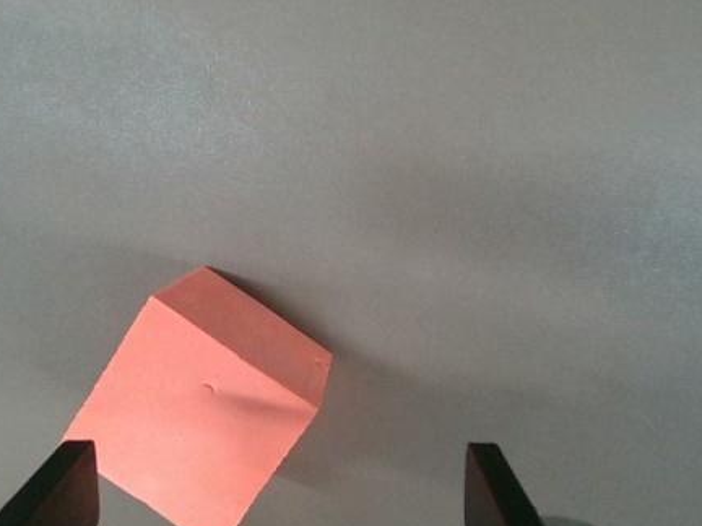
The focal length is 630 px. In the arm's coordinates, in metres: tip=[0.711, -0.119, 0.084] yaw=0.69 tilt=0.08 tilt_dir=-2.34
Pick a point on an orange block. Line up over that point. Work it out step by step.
Orange block: at (208, 392)
Where the gripper would land: (294, 435)
Offset right in the picture ≈ -0.025 m
Offset up in the picture ≈ 0.013 m
Picture right, in the arm's axes = (cos(yaw), sin(yaw)) = (cos(0.69), sin(0.69)) = (0.771, 0.637)
Picture up, in the arm's axes = (-sin(yaw), cos(yaw)) = (-0.637, 0.771)
Move = offset right × picture right + offset up × picture up = -0.025 × (0.771, 0.637) + 0.013 × (-0.637, 0.771) = (-0.028, -0.006) m
Goal = tip + move = (0.711, -0.119) + (-0.028, -0.006) = (0.683, -0.125) m
Distance to move = √((-0.028)² + (-0.006)²) = 0.029 m
Already lined up (within 0.02 m)? 0.029 ≥ 0.02, so no
